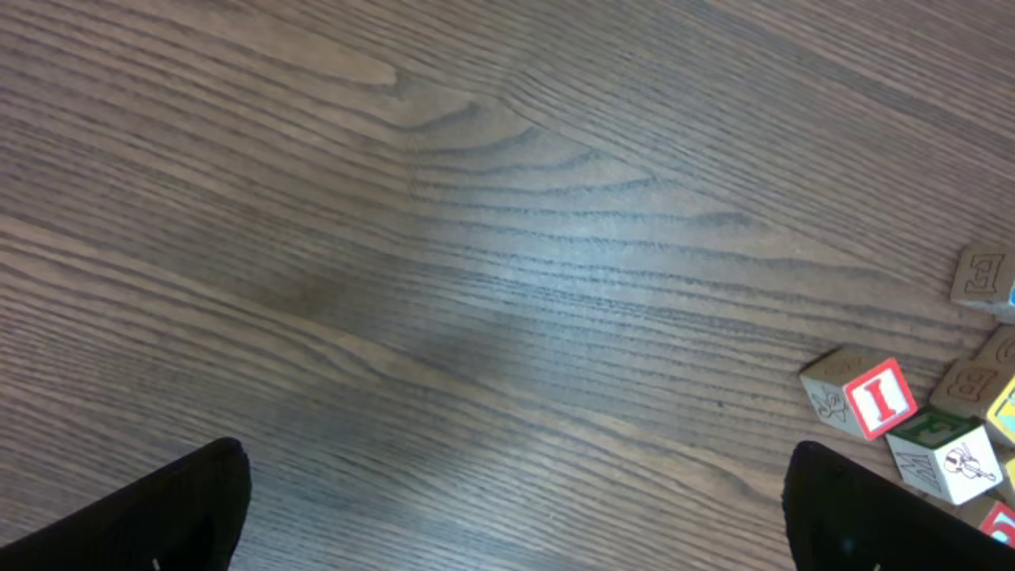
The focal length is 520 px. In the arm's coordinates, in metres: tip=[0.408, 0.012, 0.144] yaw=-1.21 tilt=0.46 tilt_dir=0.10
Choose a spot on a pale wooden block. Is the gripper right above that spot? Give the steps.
Pale wooden block: at (854, 381)
Where the gripper would land: (464, 355)
Offset right in the image ≈ 0.177 m
Offset up in the image ≈ -0.009 m
Image right, in the arm's axes = (cos(yaw), sin(yaw)) = (cos(-1.21), sin(-1.21)) = (0.353, -0.936)
Image up, in the arm's axes = (-sin(yaw), cos(yaw)) = (0.936, 0.353)
Move = offset right × image right + offset up × image up = 0.177 × (0.353, -0.936) + (-0.009) × (0.936, 0.353) = (0.054, -0.169) m
New position = tip + move = (0.408, 0.012) + (0.054, -0.169) = (0.462, -0.157) m
Length of the move = √(0.054² + (-0.169)²) = 0.177 m
Lined up (within 0.02 m)? 0.177 ≥ 0.02, so no
